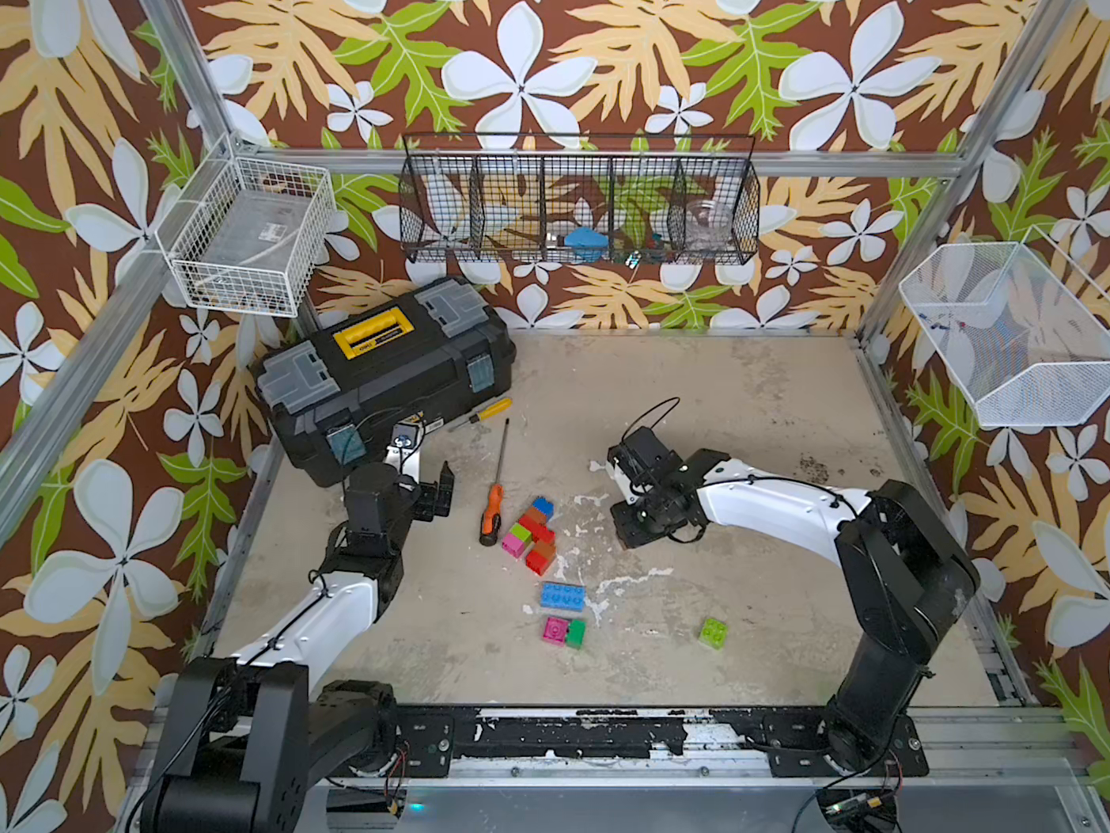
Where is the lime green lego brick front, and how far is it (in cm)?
(714, 633), 83.7 cm
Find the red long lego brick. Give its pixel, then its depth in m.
(539, 530), 0.923 m
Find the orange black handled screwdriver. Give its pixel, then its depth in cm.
(490, 523), 92.8 cm
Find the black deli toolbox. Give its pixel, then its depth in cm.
(353, 390), 90.3 cm
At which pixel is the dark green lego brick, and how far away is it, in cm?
(575, 633), 82.8 cm
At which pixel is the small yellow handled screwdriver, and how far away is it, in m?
(487, 412), 1.089 m
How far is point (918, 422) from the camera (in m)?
1.110
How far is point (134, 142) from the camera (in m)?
0.744
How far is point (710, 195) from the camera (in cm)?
99.5
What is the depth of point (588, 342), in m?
1.226
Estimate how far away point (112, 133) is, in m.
0.709
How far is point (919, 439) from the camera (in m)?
1.111
